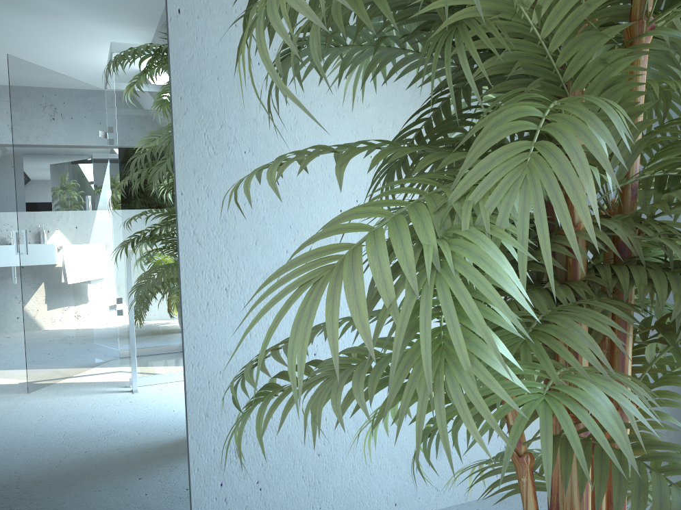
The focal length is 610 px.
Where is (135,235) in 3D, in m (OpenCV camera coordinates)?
(-0.55, -0.05, 1.62)

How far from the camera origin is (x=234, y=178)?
1.71 metres

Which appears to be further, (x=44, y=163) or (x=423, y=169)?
(x=44, y=163)

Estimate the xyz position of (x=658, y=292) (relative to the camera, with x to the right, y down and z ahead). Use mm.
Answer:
(355, 42, 679)

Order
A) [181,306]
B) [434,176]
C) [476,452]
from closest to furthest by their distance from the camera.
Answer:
1. [434,176]
2. [181,306]
3. [476,452]

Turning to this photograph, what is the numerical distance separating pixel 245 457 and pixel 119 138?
0.95 metres

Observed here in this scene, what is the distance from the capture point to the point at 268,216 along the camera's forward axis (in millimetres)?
1750

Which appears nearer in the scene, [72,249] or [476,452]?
[72,249]

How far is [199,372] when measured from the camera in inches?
66.2

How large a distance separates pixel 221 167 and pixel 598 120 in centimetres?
127

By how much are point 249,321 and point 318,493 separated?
58cm

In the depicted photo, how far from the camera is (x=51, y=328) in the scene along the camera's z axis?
155cm

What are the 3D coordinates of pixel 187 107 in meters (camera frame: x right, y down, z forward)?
(-0.42, -0.40, 1.65)

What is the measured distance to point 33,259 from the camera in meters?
1.53

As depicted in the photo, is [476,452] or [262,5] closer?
[262,5]

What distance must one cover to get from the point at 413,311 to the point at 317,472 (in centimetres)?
141

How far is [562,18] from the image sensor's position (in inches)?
25.5

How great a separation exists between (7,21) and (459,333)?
1.50 meters

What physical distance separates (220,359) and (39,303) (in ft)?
1.60

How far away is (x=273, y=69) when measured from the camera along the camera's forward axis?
468 millimetres

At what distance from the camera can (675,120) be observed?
0.88 m

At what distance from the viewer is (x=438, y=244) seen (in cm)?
56

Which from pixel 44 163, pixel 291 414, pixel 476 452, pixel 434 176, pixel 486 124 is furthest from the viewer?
pixel 476 452
